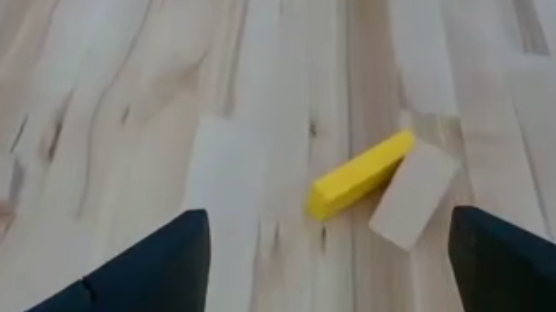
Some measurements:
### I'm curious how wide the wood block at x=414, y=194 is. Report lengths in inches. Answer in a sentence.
The physical width of the wood block at x=414, y=194 comes out to 1.2 in.

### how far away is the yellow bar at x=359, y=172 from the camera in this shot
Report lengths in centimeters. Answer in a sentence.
Seen from the camera, the yellow bar at x=359, y=172 lies at a depth of 31.4 cm.

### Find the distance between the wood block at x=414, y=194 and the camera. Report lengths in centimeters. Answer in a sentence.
The range from the camera to the wood block at x=414, y=194 is 31.6 cm.

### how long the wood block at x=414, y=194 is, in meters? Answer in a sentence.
Judging from the image, the wood block at x=414, y=194 is about 0.059 m long.

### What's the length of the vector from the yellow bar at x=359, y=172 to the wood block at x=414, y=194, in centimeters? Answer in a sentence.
From the yellow bar at x=359, y=172 to the wood block at x=414, y=194 it is 3.4 cm.

